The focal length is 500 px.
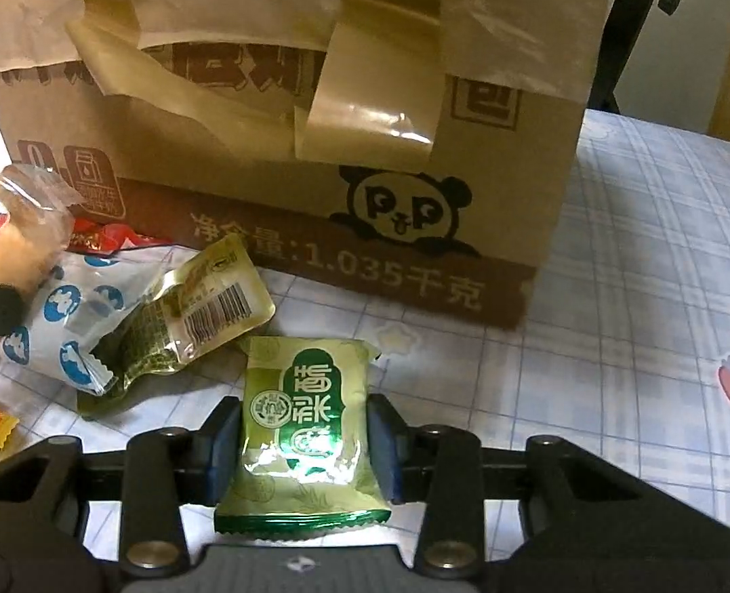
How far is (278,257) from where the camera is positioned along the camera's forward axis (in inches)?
8.18

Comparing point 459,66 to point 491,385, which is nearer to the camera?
point 459,66

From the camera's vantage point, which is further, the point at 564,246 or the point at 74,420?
the point at 564,246

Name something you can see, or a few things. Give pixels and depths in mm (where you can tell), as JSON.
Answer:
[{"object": "taped panda box", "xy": [277, 110]}, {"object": "olive foil packet", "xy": [189, 313], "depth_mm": 187}, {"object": "checked tablecloth", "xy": [677, 279], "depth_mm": 222}, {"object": "green pastry packet", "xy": [308, 415], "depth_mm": 131}, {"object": "red wrapper", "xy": [101, 238], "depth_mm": 219}, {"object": "blue-white packet", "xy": [67, 326], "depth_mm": 153}]

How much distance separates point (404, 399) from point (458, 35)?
117mm

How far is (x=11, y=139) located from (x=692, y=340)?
0.359m

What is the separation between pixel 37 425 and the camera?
15.4cm

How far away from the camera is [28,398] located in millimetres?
162

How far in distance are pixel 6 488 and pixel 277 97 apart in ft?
0.452

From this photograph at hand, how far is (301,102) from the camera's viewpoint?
154 millimetres

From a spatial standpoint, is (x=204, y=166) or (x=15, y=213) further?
(x=204, y=166)

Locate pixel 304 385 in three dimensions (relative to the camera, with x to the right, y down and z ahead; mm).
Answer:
(-16, 24, 136)

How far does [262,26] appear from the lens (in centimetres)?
13.8

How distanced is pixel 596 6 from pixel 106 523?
20.3 cm

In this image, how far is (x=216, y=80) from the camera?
0.158 meters

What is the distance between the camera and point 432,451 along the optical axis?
96mm

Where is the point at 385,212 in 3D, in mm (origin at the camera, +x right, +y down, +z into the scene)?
(7, -29, 174)

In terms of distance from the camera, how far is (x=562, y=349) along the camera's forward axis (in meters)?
0.189
